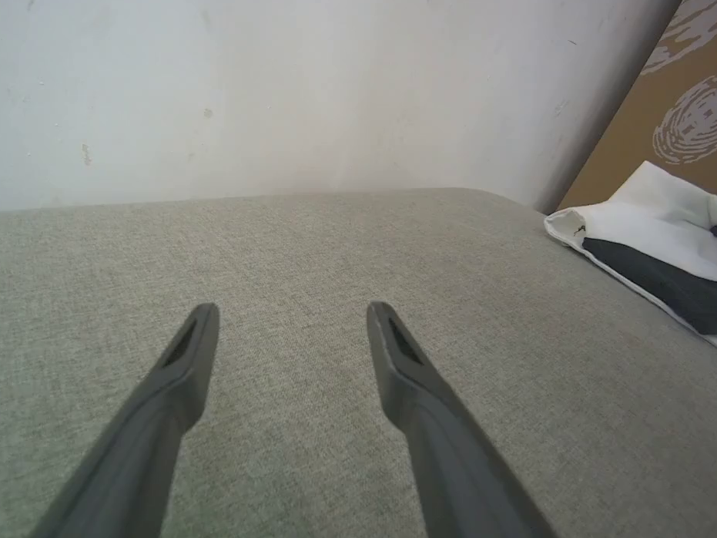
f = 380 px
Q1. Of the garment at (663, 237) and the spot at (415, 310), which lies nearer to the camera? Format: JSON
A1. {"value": "spot at (415, 310)"}

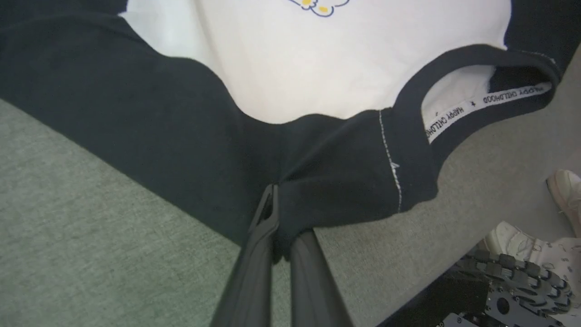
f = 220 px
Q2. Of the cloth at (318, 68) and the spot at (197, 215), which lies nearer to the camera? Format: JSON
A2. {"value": "spot at (197, 215)"}

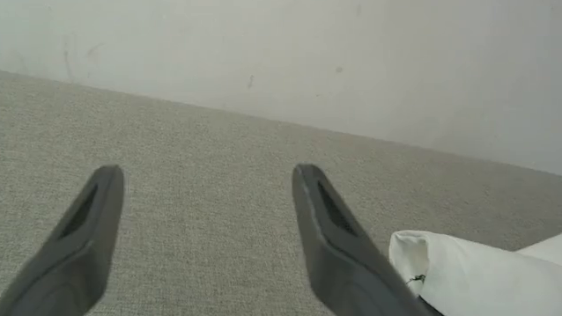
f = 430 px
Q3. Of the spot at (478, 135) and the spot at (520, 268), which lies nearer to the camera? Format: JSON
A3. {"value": "spot at (520, 268)"}

